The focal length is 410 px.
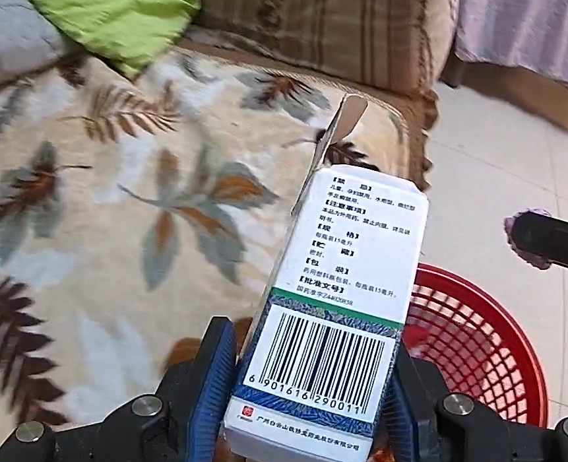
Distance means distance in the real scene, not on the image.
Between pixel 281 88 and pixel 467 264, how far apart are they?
0.67 metres

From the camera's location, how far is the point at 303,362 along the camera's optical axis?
9.1cm

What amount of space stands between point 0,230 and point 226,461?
284 millimetres

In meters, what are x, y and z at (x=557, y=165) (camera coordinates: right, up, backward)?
(1.074, 0.255, -1.317)

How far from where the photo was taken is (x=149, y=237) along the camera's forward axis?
322 mm

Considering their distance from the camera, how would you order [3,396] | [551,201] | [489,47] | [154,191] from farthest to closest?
[489,47]
[551,201]
[154,191]
[3,396]

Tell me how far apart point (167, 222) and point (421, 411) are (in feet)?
0.96

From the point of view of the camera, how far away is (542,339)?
77.4 cm

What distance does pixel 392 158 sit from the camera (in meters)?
0.49

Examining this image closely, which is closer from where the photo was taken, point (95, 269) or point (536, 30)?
point (95, 269)

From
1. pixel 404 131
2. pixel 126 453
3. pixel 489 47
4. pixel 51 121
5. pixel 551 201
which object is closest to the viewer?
pixel 126 453

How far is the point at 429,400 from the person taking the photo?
80mm

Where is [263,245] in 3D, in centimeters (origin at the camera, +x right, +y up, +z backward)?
(-1.7, -1.2, -33.1)

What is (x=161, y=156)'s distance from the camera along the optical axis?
15.59 inches

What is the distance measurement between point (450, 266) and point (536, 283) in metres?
0.25

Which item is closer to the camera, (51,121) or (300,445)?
(300,445)

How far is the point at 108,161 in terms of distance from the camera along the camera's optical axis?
0.39m

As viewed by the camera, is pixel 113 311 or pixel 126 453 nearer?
pixel 126 453

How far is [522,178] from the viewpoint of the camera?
1220 millimetres

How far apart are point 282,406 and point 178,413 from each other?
24mm

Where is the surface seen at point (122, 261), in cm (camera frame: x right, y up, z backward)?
(-12.7, -2.4, -30.1)

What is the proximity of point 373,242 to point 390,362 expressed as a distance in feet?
0.10

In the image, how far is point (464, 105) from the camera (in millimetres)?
1554
